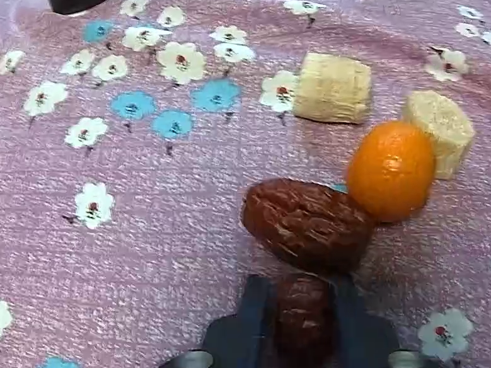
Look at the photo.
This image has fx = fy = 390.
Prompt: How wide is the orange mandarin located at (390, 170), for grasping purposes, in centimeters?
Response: 3.0 cm or so.

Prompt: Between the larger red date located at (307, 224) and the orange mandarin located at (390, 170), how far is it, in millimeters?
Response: I'd say 32 mm.

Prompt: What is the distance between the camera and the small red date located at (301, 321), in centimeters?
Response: About 10.7 cm from the camera.

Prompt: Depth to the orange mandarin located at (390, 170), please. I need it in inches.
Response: It's 5.0 in away.

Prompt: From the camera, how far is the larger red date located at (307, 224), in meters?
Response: Depth: 0.123 m.

